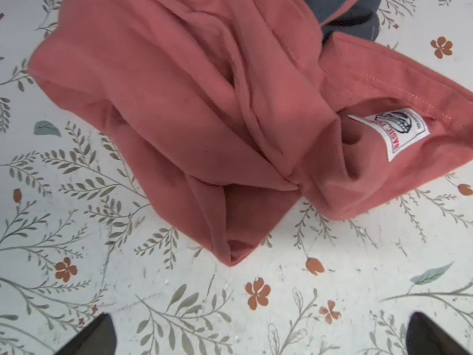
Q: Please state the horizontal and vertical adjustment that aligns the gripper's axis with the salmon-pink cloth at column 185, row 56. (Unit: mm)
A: Left 39 mm; up 64 mm.
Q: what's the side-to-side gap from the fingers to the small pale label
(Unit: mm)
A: Right 84 mm.
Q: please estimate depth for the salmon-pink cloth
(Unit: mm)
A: 163 mm.
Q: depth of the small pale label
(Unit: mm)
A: 172 mm.
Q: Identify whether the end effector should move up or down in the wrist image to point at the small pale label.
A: Up.
